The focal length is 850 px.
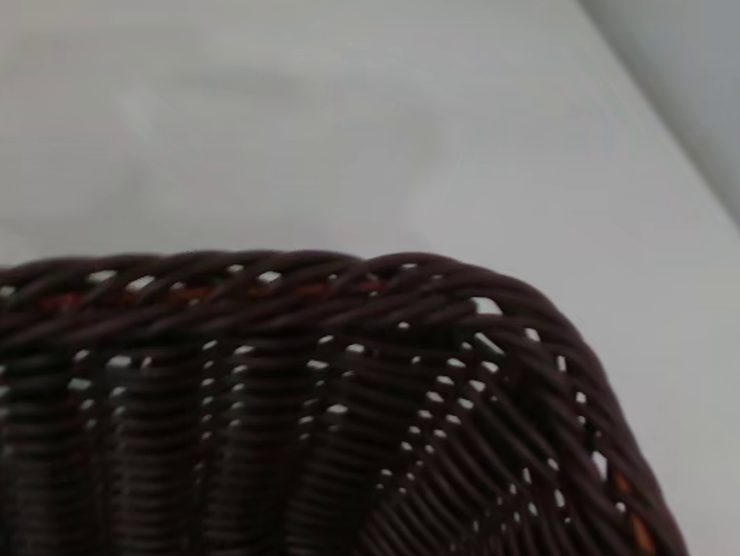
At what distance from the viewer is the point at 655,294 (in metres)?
0.336

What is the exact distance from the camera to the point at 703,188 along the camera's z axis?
36.8 cm

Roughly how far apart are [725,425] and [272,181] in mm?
189

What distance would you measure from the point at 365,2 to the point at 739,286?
0.649ft

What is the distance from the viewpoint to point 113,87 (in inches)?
12.87

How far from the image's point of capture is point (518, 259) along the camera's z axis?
0.333 meters

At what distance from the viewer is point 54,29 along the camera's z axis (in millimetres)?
332

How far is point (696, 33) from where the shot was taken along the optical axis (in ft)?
1.202

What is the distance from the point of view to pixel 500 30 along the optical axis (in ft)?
1.274

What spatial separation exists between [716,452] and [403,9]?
225 millimetres

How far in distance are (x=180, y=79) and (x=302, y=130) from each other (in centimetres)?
5.0

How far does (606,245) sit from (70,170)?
0.206m

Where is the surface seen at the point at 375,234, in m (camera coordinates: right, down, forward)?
(0.002, -0.017, 0.325)

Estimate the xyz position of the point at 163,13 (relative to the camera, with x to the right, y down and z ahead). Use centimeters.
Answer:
(-8.2, -10.6, 34.9)

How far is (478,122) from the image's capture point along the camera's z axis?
36.2cm

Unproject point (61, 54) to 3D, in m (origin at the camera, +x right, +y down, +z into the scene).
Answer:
(-0.115, -0.083, 0.328)

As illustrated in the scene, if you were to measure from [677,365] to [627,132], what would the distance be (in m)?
0.113

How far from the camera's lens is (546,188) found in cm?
35.4
